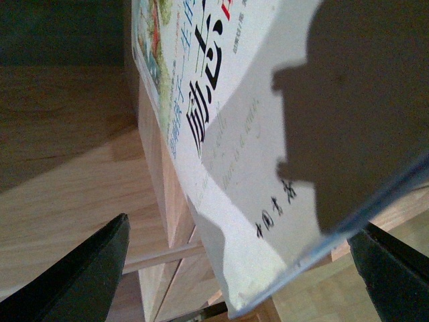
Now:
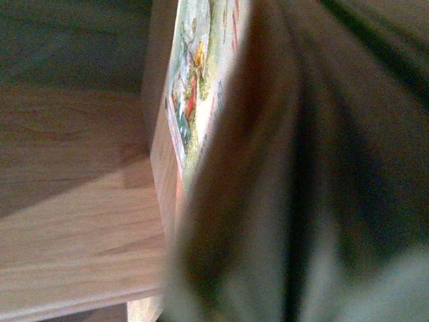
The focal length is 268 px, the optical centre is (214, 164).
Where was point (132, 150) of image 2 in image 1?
[119, 122]
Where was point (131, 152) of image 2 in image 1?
[118, 124]
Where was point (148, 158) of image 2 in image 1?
[136, 130]
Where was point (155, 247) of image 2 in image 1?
[149, 218]
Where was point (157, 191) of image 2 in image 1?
[147, 161]
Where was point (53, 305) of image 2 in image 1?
hidden
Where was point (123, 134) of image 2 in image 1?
[109, 107]
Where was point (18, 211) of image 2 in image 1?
[4, 192]
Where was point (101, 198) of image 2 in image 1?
[90, 173]
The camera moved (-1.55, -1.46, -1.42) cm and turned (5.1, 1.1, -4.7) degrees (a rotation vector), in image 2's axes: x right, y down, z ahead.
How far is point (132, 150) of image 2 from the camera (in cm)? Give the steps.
In image 1: (119, 122)
Lens distortion: small
Without the rotation = (119, 122) rotated by (-5.1, -1.1, 4.7) degrees = (117, 138)
Parallax in x = 117 - 132 = -15 px
Pixels from centre = 117 - 214 = -97 px
Depth = (focal length * move right - pixels from centre * move ahead) / parallax = (268 * (-1.55) - (-97) * (-1.42)) / (-15) = (-415.4 - 137.74) / (-15) = -553.14 / (-15) = 36.9 cm
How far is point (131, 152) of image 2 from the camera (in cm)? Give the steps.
In image 1: (118, 124)
Lens distortion: small
Without the rotation = (118, 124) rotated by (-5.1, -1.1, 4.7) degrees = (116, 140)
Parallax in x = 116 - 131 = -15 px
Pixels from centre = 116 - 214 = -98 px
Depth = (focal length * move right - pixels from centre * move ahead) / parallax = (268 * (-1.55) - (-98) * (-1.42)) / (-15) = (-415.4 - 139.16) / (-15) = -554.56 / (-15) = 37.0 cm
